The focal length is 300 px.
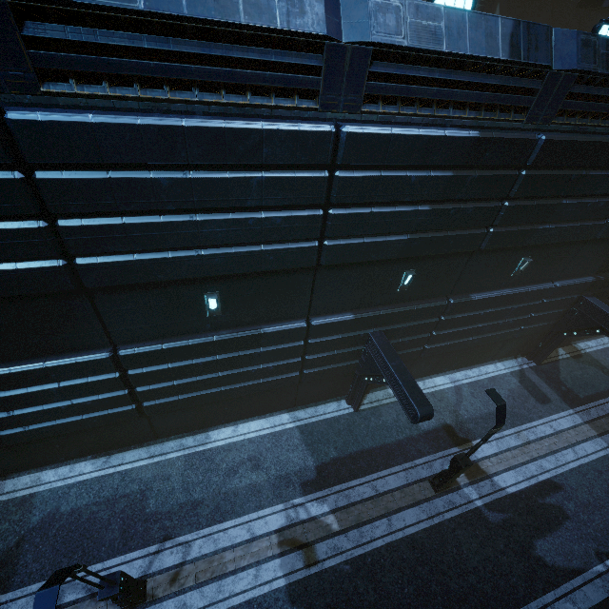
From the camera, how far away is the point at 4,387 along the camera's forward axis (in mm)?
8391

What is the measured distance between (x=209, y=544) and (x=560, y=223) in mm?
16910

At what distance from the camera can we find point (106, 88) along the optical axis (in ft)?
17.6

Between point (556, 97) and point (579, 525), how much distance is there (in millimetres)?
15318

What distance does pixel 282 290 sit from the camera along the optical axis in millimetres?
9406

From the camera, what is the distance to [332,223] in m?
8.09

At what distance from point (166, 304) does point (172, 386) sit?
3.56 m

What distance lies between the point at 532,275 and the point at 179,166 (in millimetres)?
14301

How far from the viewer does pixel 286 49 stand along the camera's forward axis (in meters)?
5.94

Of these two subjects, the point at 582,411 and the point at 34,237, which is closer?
the point at 34,237

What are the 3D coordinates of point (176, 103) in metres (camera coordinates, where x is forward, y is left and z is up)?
(5.84, 2.46, 3.86)

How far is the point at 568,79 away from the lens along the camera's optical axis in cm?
789

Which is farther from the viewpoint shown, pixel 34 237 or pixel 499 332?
pixel 499 332

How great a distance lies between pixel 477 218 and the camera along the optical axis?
9586mm

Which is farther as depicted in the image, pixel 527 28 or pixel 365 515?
pixel 365 515

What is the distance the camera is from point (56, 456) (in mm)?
11453

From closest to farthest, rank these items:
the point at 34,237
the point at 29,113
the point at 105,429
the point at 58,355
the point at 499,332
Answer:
the point at 29,113
the point at 34,237
the point at 58,355
the point at 105,429
the point at 499,332

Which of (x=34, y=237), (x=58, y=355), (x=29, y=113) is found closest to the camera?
(x=29, y=113)

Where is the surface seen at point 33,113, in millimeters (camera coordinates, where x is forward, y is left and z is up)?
(5020, 4463, 3145)

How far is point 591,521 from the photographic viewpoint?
12.1m

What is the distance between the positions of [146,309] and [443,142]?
29.1 feet

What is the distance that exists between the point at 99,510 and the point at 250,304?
934 centimetres

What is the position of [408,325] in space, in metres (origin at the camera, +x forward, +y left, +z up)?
(12.45, -4.26, -0.88)
